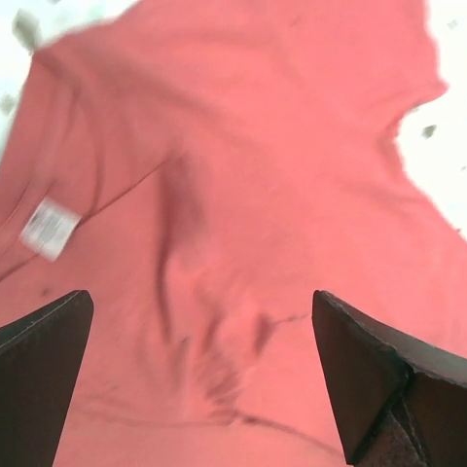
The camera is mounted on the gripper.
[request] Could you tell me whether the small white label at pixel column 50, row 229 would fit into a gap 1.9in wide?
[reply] yes
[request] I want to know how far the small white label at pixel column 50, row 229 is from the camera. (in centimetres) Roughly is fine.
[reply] 24cm
